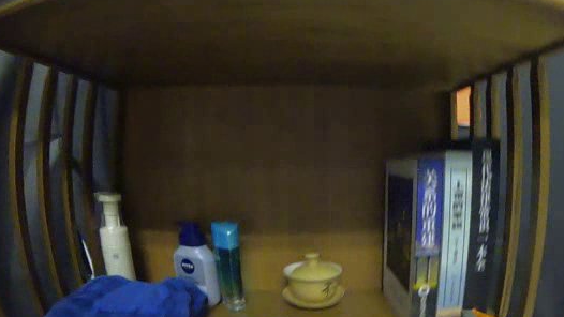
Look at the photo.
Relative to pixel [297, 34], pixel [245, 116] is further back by 203 millimeters.
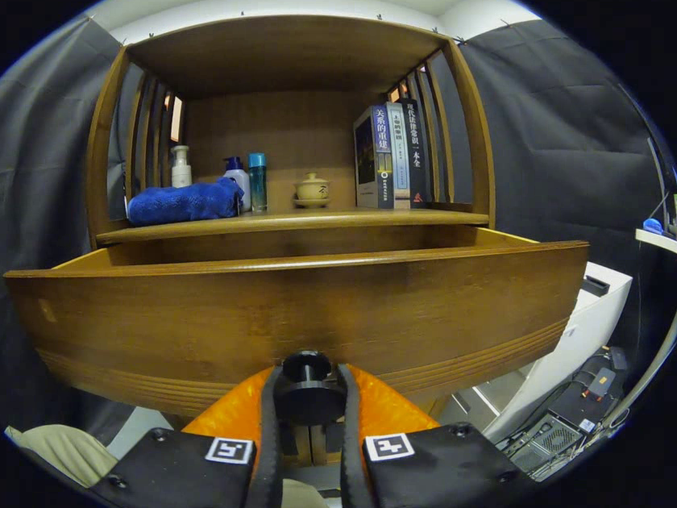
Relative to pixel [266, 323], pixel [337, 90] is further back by 424 millimeters.
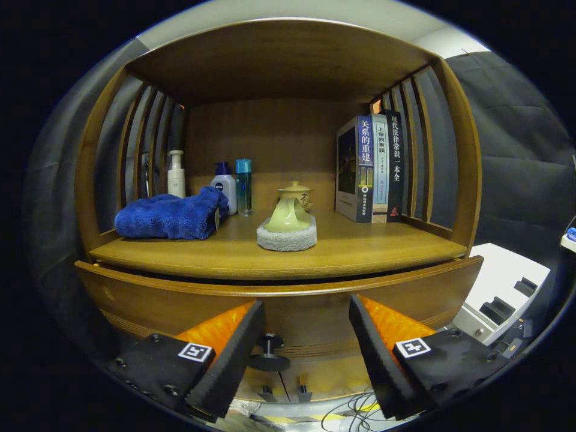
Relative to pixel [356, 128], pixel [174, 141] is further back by 116 millimeters.
